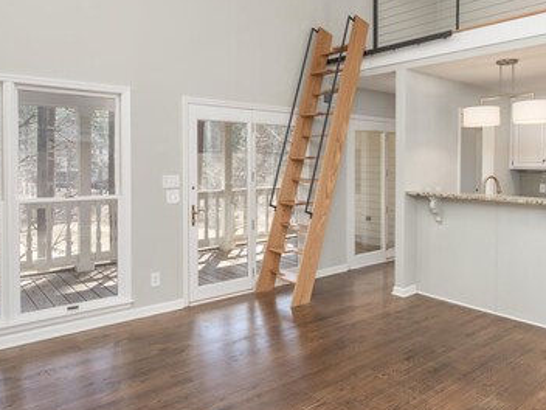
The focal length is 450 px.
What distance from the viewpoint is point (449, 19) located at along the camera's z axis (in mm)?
6625

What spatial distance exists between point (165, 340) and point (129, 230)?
1067 mm

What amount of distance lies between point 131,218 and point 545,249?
3.75 metres

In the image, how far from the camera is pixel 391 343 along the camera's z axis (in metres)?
3.69

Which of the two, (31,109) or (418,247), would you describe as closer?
(31,109)

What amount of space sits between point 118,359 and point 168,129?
80.6 inches

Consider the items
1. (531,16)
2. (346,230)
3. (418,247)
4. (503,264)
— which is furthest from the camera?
(346,230)

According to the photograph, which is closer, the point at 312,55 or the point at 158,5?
the point at 158,5

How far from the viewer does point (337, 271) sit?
5.88 m

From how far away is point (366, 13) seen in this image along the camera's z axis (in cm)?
595

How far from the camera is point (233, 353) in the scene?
12.0ft

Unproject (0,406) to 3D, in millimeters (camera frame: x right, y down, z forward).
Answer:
(-1616, 1192, 3060)

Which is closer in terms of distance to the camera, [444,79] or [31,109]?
[31,109]

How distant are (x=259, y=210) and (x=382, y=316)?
1782mm

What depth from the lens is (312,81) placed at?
5.21 metres

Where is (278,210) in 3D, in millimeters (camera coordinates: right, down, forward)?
(84, 46, 5142)

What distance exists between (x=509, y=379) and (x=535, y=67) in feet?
10.4

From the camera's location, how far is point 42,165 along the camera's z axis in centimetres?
402

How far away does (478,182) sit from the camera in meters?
6.13

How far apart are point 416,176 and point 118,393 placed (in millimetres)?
3422

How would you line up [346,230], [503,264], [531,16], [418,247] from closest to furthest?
[531,16] → [503,264] → [418,247] → [346,230]

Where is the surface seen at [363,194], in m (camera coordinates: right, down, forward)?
(1.28, -0.15, 6.16)

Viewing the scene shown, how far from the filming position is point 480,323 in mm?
4037
